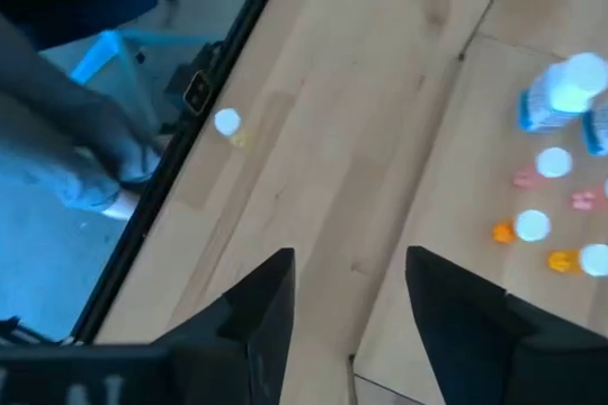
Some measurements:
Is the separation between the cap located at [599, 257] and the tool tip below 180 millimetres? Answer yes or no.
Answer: no
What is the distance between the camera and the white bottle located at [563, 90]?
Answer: about 325 millimetres
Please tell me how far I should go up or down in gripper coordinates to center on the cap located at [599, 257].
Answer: down by 97 millimetres
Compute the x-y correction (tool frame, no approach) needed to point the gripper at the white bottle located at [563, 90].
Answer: right by 213 millimetres and up by 35 millimetres
